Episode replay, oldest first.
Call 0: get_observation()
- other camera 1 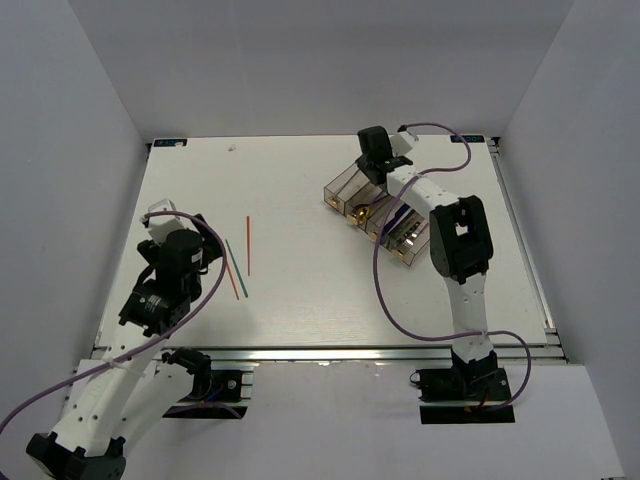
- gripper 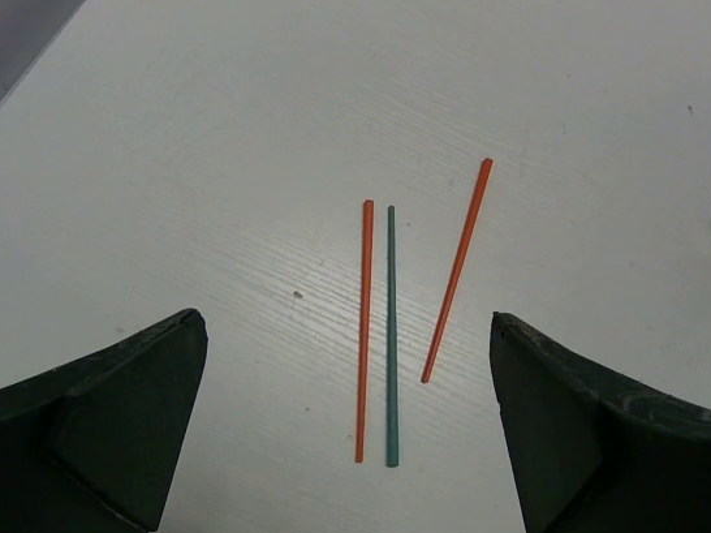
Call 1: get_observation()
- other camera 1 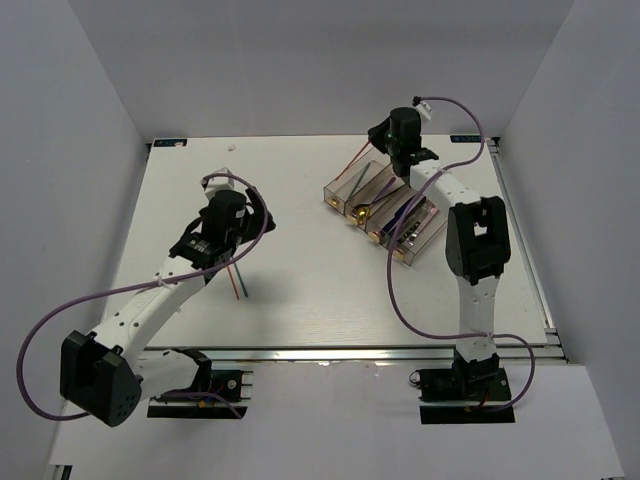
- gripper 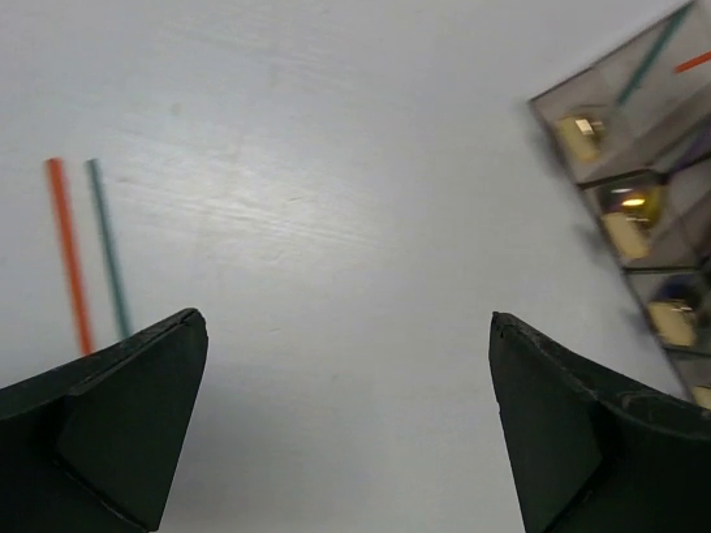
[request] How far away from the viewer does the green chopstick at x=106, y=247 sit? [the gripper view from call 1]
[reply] 28.8 cm
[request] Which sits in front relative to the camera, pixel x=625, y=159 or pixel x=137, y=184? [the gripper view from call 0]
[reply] pixel x=137, y=184
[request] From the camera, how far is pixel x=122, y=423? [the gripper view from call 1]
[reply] 10.1 cm
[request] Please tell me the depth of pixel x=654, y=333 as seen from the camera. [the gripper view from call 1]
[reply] 41.7 cm
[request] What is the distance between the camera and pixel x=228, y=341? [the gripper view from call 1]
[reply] 30.7 cm
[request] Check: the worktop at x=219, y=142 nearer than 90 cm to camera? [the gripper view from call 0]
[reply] yes
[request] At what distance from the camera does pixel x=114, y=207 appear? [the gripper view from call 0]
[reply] 36.3 cm
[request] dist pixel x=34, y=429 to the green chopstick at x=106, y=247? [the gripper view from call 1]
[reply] 23.6 cm
